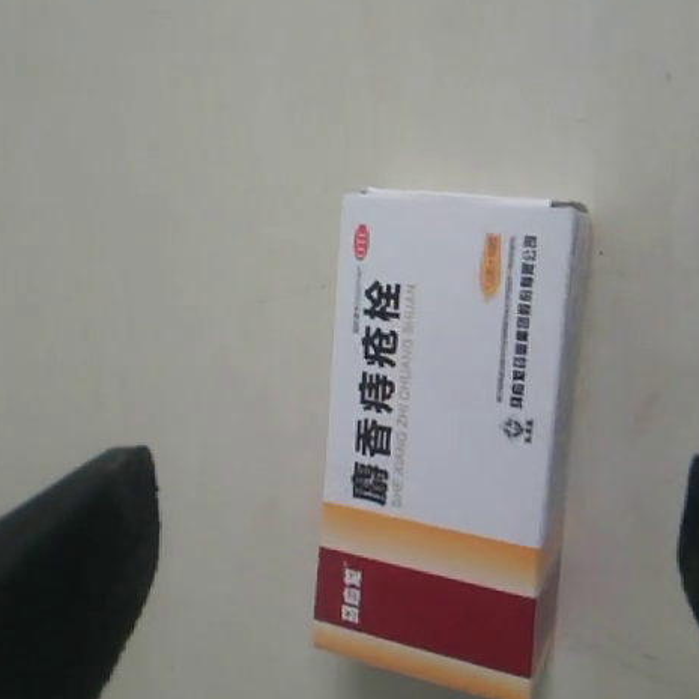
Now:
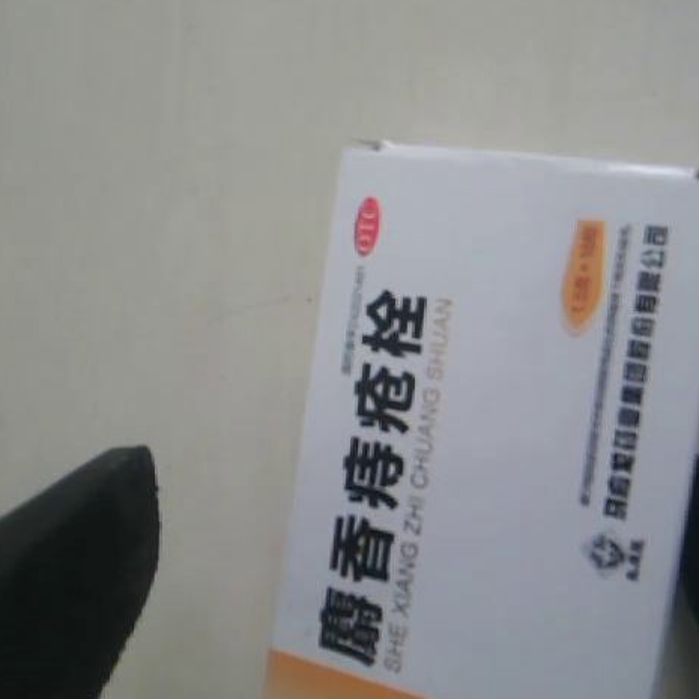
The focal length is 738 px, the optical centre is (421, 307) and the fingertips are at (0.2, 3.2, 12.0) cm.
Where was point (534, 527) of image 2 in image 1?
[471, 416]
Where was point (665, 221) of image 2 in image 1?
[534, 233]
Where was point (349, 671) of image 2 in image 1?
[372, 509]
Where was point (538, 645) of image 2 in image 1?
[478, 483]
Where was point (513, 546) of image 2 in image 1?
[460, 428]
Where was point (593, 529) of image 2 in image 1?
[504, 415]
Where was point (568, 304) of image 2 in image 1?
[483, 284]
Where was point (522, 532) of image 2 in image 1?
[465, 420]
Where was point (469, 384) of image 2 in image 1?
[430, 335]
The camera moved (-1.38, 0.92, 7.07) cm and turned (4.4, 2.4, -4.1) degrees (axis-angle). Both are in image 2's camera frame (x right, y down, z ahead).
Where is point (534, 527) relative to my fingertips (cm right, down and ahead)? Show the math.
Match in image 1: (471, 416)
Lens distortion: small
Corrected for the turn = (471, 416) rotated by (-4.4, -2.4, 4.1) degrees = (430, 477)
Parallax in x = 430 - 534 = -104 px
Pixels from centre = 430 - 421 = 9 px
Depth = (focal length · move right - pixels from centre · move ahead) / parallax = (738 · (-1.38) - 9 · 7.07) / (-104) = (-1018.44 - 63.63) / (-104) = -1082.07 / (-104) = 10.4 cm
Right of the camera = (x - centre x) · depth / focal length = (534 - 421) · 10.4 / 738 = 1.6 cm
Down from the camera = (y - centre y) · depth / focal length = (527 - 307) · 10.4 / 738 = 3.1 cm
From the fingertips = (right, down, depth) - fingertips = (1.6, 3.1, 10.4) - (0.2, 3.2, 12.0) = (1.4, -0.1, -1.6) cm
Between the fingers? yes
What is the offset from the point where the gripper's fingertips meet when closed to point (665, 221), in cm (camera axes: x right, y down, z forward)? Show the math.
Match in image 1: (534, 233)
Lens distortion: small
Corrected for the turn = (534, 233) rotated by (-4.4, -2.4, 4.1) degrees = (505, 297)
Parallax in x = 505 - 665 = -160 px
Pixels from centre = 505 - 421 = 84 px
Depth = (focal length · move right - pixels from centre · move ahead) / parallax = (738 · (-1.38) - 84 · 7.07) / (-160) = (-1018.44 - 593.88) / (-160) = -1612.32 / (-160) = 10.1 cm
Right of the camera = (x - centre x) · depth / focal length = (665 - 421) · 10.1 / 738 = 3.3 cm
Down from the camera = (y - centre y) · depth / focal length = (221 - 307) · 10.1 / 738 = -1.2 cm
From the fingertips = (right, down, depth) - fingertips = (3.3, -1.2, 10.1) - (0.2, 3.2, 12.0) = (3.1, -4.4, -1.9) cm
Between the fingers? no
